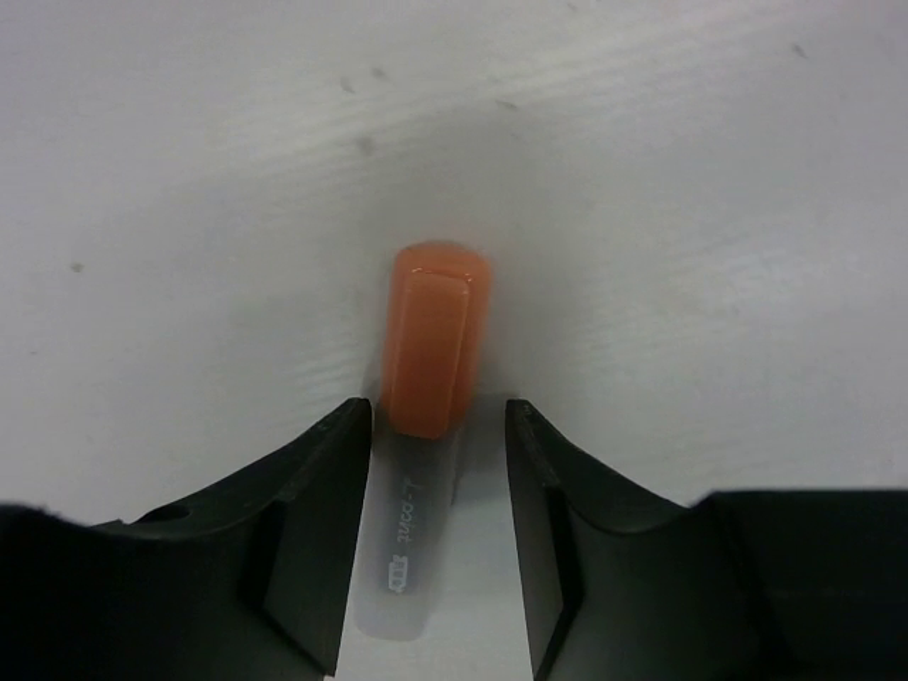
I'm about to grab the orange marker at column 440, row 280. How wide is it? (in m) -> roughly 0.022 m
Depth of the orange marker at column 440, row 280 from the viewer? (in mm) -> roughly 127 mm
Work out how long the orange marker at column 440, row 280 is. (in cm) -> roughly 4.9 cm
